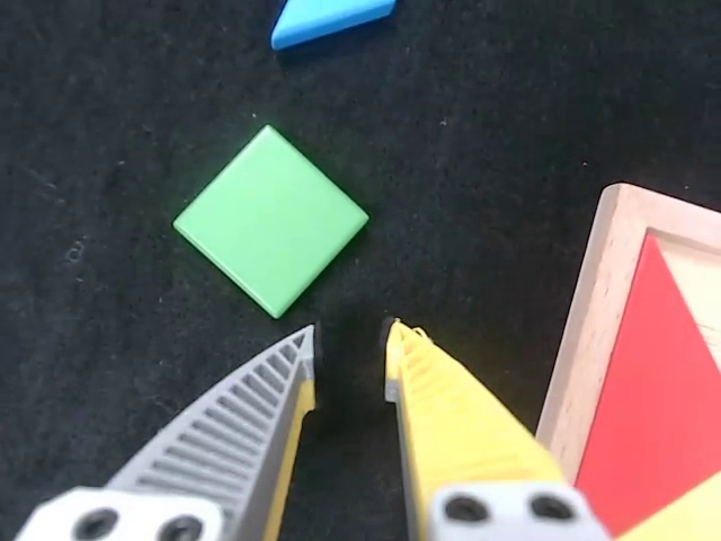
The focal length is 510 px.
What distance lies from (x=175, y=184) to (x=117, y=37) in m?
0.040

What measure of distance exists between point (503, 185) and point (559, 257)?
0.026 meters

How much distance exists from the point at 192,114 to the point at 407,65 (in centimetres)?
5.9

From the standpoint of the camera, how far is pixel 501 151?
144 mm

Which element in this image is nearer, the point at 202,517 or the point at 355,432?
the point at 202,517

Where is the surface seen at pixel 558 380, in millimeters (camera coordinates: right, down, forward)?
(58, 32, 141)

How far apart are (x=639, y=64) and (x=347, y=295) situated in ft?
0.354

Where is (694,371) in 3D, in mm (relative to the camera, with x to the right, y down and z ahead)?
(96, 30, 142)

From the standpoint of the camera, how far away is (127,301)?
0.432 ft

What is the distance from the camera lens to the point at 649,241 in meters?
0.142

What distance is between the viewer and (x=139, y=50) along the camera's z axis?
5.24 inches

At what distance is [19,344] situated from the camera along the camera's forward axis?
12.9cm

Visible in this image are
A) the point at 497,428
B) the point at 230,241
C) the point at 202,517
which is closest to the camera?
the point at 202,517

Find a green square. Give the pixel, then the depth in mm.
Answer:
[269, 220], 127 mm

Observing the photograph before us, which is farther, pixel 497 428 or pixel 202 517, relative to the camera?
pixel 497 428

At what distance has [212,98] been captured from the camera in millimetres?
135

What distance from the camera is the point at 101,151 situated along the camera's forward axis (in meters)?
0.132

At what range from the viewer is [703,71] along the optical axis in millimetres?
151
